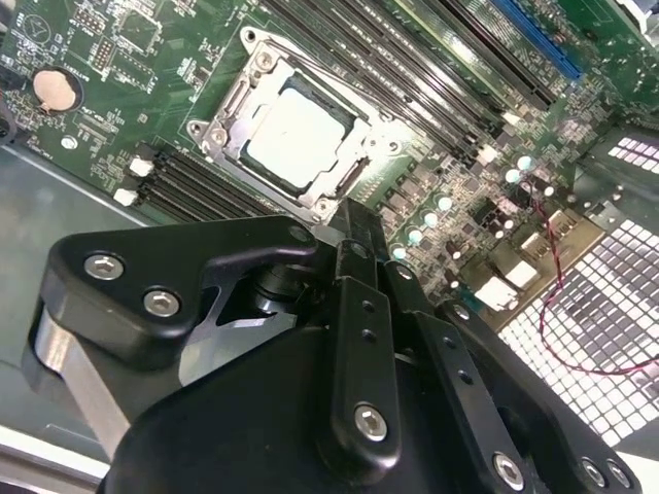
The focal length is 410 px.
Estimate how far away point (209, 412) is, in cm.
6.0
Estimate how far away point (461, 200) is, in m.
0.251
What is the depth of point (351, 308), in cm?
8.9
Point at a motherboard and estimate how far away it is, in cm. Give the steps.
Position in the image: (447, 113)
Edges: (40, 155), (583, 155)
Size in the image = 583 − 40 = 543 px
Physical size ≈ 31.4 cm
Distance = focal length × physical size ÷ size in the image = 410 × 31.4 ÷ 543 = 23.7 cm
